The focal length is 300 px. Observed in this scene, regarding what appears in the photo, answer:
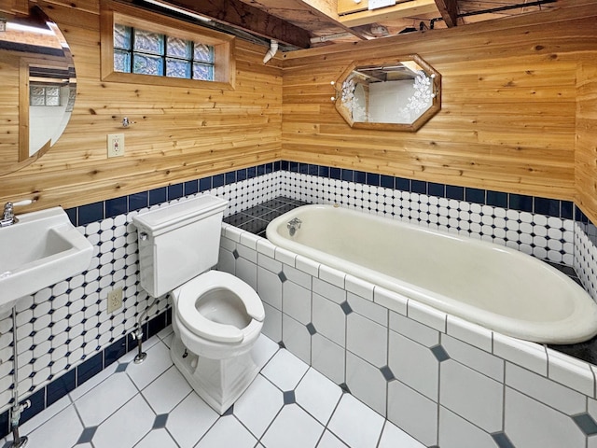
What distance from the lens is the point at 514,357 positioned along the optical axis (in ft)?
3.70

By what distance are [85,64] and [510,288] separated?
2618mm

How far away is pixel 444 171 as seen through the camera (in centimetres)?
213

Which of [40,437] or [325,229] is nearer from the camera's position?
[40,437]

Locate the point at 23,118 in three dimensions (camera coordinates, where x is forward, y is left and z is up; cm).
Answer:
(134, 122, 47)

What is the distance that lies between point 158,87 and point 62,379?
5.62ft

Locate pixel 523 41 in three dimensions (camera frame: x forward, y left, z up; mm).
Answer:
(1732, -1287, 1042)

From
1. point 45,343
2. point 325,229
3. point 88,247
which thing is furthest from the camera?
point 325,229

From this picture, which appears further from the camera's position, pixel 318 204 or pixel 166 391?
pixel 318 204

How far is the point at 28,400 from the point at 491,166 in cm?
287

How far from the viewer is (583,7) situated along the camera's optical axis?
1559 millimetres

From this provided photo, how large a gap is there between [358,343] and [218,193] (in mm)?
1496

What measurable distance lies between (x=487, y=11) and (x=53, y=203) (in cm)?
255

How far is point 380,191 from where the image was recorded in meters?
2.45

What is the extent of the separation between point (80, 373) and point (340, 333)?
1462 mm

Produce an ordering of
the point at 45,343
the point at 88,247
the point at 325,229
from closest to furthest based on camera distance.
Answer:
the point at 88,247, the point at 45,343, the point at 325,229

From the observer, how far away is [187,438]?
4.67ft

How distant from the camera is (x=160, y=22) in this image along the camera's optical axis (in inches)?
68.8

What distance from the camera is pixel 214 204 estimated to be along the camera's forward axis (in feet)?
6.43

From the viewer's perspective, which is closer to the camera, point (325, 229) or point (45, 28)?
point (45, 28)

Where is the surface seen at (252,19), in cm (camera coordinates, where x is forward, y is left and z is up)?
(204, 31, 138)

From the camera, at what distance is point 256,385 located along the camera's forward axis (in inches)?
67.4

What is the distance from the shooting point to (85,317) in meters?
1.67
